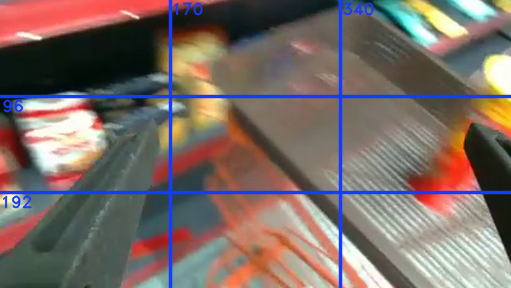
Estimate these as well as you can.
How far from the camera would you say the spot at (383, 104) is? The depth is 62.4 cm.
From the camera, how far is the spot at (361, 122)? Roughly 59.3 cm from the viewpoint.
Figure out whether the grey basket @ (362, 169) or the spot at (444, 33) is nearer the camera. The grey basket @ (362, 169) is nearer the lens.
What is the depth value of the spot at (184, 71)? 83.1 cm, roughly.
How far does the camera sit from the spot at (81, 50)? Close to 77.3 cm.
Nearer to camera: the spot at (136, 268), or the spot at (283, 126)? The spot at (283, 126), by the look of it.
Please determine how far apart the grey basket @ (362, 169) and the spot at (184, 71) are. I'd say 45.0 cm.
